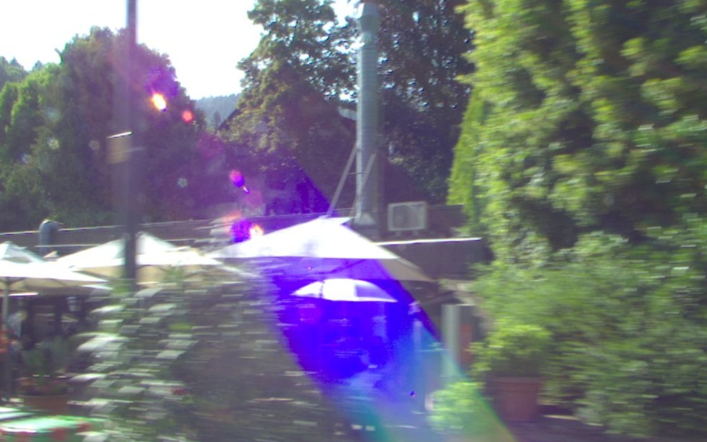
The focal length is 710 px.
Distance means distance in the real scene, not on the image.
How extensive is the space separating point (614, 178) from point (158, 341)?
6.06 metres

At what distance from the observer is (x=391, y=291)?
550 inches

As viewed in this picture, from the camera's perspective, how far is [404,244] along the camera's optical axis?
14.8 m

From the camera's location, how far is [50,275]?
959 cm

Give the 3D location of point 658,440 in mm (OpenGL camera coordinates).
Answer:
(2730, -1885, -6234)

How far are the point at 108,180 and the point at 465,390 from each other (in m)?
34.4

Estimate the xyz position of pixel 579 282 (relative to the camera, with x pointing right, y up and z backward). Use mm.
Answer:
(2610, -694, -8228)

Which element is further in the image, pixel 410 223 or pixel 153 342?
pixel 410 223

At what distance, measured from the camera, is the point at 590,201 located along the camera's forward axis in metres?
8.48

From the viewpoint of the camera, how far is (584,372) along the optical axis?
7.33 m

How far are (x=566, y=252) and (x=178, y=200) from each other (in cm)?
3276

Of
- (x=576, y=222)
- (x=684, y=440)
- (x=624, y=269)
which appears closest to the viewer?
(x=684, y=440)

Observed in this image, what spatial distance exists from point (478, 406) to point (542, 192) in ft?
14.4

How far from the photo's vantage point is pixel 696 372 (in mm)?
6419

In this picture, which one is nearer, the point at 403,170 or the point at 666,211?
the point at 666,211

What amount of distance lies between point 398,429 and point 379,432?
0.94m

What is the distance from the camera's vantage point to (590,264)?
32.7 ft

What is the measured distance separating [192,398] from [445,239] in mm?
11686

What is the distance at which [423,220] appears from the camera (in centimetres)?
1735

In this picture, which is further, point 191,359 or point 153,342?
point 153,342

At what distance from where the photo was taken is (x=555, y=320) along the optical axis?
784 cm

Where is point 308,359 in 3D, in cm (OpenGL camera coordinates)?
(-20, -60, -315)

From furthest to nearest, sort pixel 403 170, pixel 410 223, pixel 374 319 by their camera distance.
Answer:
pixel 403 170
pixel 410 223
pixel 374 319
